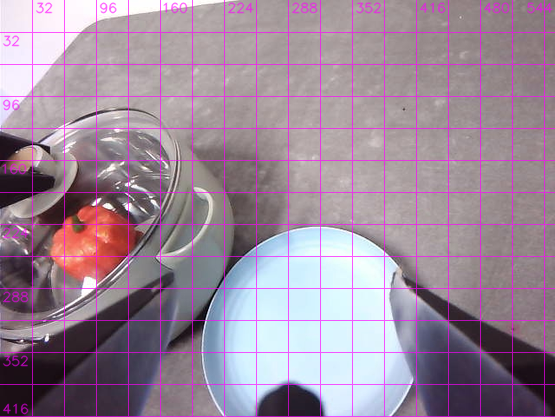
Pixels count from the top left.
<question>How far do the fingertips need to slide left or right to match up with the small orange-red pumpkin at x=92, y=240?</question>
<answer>181mm left</answer>
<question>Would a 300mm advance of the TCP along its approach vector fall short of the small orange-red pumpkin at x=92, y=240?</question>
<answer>No</answer>
